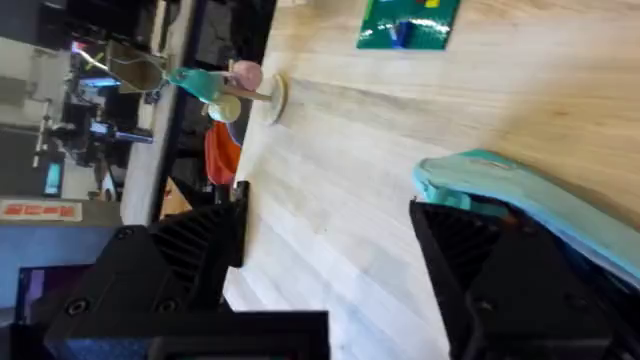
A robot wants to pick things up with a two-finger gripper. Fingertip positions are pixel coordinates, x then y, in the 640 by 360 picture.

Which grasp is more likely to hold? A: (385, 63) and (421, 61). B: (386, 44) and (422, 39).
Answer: B

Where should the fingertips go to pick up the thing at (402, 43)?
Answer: [[389, 39], [421, 33]]

